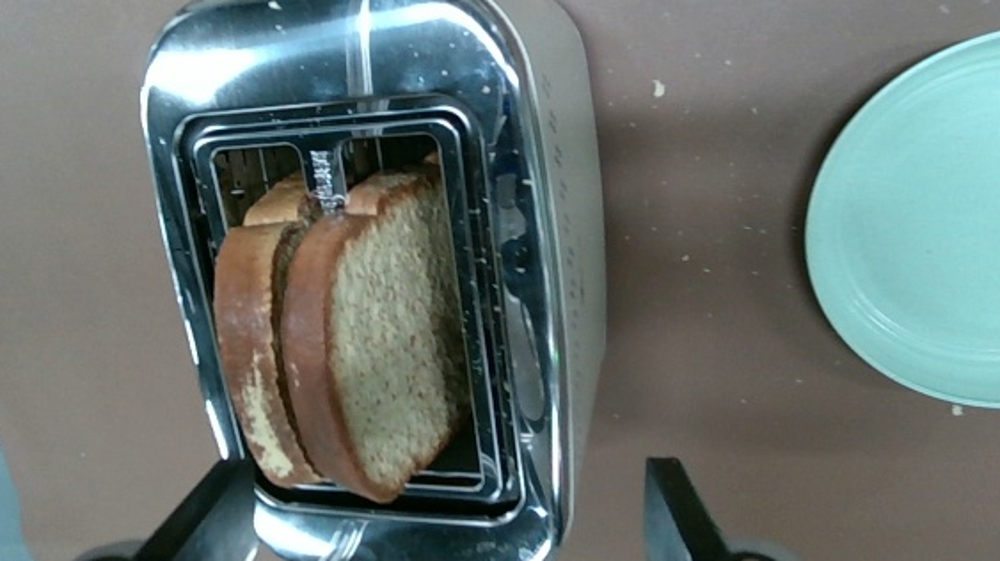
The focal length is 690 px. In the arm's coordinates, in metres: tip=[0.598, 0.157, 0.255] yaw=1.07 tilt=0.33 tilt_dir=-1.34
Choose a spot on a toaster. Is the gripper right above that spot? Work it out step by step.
Toaster: pixel (329, 73)
Where the gripper would land: (523, 321)
Gap right in the image ≈ -0.064 m
Gap up in the image ≈ 0.086 m
Image right, in the arm's axes = (cos(yaw), sin(yaw)) = (cos(1.07), sin(1.07)) = (0.480, 0.877)
Image up, in the arm's axes = (-sin(yaw), cos(yaw)) = (-0.877, 0.480)
Move = gap right × image right + gap up × image up = -0.064 × (0.480, 0.877) + 0.086 × (-0.877, 0.480) = (-0.106, -0.015) m
New position = tip + move = (0.598, 0.157) + (-0.106, -0.015) = (0.492, 0.142) m
Length of the move = √((-0.106)² + (-0.015)²) = 0.107 m
Lined up (within 0.02 m)? 0.107 ≥ 0.02, so no
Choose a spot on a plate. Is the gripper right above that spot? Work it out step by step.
Plate: pixel (933, 206)
Where the gripper would land: (523, 321)
Gap right in the image ≈ 0.184 m
Gap up in the image ≈ 0.001 m
Image right, in the arm's axes = (cos(yaw), sin(yaw)) = (cos(1.07), sin(1.07)) = (0.480, 0.877)
Image up, in the arm's axes = (-sin(yaw), cos(yaw)) = (-0.877, 0.480)
Move = gap right × image right + gap up × image up = 0.184 × (0.480, 0.877) + 0.001 × (-0.877, 0.480) = (0.087, 0.162) m
New position = tip + move = (0.598, 0.157) + (0.087, 0.162) = (0.685, 0.319) m
Length of the move = √(0.087² + 0.162²) = 0.184 m
Lined up (within 0.02 m)? 0.184 ≥ 0.02, so no
